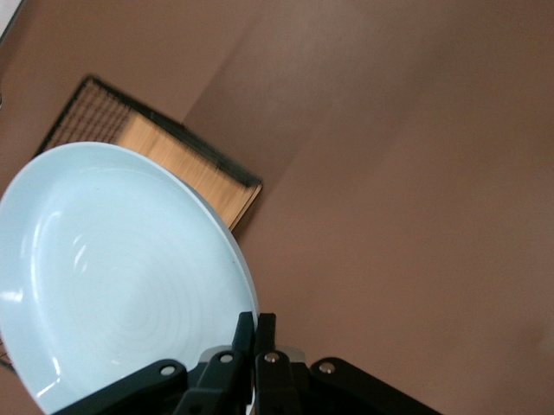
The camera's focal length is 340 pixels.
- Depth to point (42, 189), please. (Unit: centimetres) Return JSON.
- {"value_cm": 17.2}
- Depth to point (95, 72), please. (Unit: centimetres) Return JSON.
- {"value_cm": 49.8}
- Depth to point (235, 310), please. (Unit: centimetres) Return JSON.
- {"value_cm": 16.3}
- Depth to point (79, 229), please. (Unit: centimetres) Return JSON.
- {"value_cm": 17.8}
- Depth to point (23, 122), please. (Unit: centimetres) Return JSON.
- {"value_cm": 50.8}
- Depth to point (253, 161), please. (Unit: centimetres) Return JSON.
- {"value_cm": 51.2}
